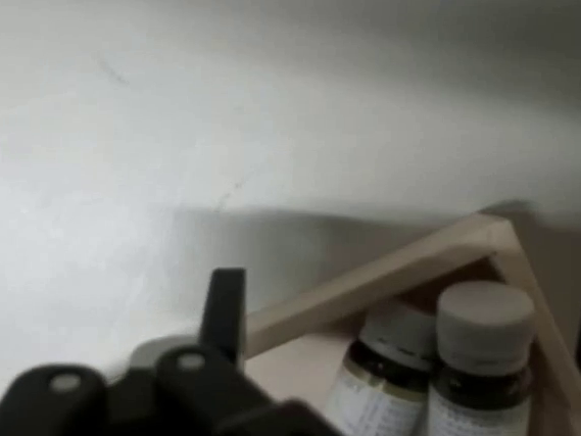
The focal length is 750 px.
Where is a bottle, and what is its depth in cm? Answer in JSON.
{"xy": [478, 402], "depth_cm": 17.7}
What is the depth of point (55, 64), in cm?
20.2
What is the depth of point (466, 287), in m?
0.182
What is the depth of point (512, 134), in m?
0.204
